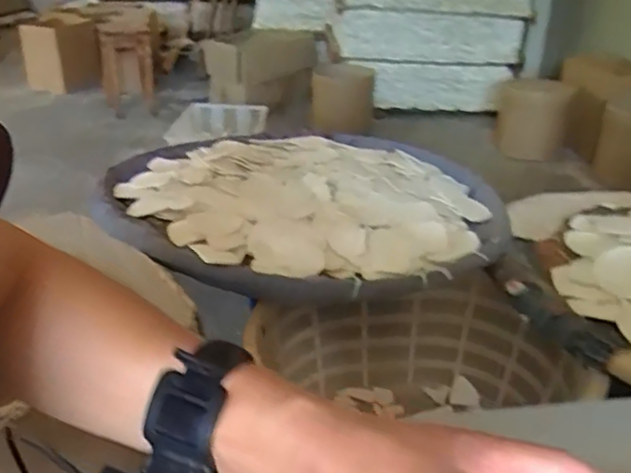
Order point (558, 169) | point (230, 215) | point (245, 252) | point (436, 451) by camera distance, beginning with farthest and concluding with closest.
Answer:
1. point (558, 169)
2. point (230, 215)
3. point (245, 252)
4. point (436, 451)

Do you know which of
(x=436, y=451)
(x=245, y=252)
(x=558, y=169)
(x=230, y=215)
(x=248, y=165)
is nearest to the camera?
(x=436, y=451)

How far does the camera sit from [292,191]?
4.610 feet

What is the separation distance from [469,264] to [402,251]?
0.124 metres

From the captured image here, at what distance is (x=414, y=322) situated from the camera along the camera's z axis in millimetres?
1277

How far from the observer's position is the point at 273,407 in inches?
10.61

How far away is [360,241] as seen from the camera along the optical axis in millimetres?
1165

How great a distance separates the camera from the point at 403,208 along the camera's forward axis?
126.1 centimetres

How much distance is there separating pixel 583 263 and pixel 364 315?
0.429 m

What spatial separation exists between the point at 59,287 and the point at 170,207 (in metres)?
0.974

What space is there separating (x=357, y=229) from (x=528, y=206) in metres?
0.497

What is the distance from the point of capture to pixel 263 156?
1.621m

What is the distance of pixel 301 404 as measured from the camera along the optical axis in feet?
0.875

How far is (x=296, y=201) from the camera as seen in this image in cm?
134.6

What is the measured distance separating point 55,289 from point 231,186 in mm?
1082

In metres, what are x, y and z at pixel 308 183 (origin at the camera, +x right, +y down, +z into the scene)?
(-0.017, -0.131, 1.446)

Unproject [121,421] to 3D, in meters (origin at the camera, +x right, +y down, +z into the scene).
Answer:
(-0.097, 0.092, 0.296)

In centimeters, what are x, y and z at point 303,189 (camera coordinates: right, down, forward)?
(-2.8, -11.3, 141.8)

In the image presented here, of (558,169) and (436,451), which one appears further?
(558,169)

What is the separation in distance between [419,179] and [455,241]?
0.366 metres

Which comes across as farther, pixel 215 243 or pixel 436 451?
pixel 215 243

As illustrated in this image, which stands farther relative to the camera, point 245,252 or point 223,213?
point 223,213

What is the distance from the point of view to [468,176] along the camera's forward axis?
4.836 ft
